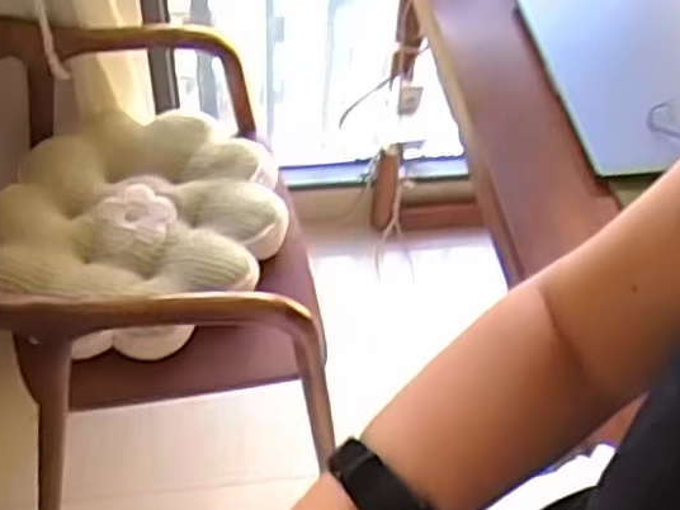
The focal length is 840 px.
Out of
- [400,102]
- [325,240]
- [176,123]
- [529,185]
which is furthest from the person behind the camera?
[325,240]

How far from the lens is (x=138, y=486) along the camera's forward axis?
1395 millimetres

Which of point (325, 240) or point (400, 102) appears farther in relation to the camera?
point (325, 240)

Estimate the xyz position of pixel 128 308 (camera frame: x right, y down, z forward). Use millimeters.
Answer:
(-229, 59, 909)

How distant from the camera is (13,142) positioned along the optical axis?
1.358 m

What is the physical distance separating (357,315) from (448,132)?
482 mm

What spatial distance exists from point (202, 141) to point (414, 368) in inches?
39.21

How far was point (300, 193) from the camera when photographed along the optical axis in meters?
1.681

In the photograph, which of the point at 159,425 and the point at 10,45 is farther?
the point at 159,425

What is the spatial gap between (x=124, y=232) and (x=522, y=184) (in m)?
0.551

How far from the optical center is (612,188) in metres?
0.925

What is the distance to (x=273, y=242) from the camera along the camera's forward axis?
1188 millimetres

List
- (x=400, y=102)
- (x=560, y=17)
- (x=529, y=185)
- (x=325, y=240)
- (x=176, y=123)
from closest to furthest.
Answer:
(x=529, y=185) < (x=560, y=17) < (x=176, y=123) < (x=400, y=102) < (x=325, y=240)

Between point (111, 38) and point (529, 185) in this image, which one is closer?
point (529, 185)

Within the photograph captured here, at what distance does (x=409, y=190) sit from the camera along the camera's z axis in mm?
1663

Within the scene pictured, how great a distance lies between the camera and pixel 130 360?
43.16 inches

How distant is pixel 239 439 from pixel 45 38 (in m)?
0.703

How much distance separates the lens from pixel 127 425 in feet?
4.437

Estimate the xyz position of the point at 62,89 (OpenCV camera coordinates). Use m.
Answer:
(-0.409, -0.244, 1.234)

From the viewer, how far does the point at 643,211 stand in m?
0.363

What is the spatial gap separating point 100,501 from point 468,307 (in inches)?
38.93

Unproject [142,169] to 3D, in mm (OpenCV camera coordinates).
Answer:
(-299, -130, 1270)

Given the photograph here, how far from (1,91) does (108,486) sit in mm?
650
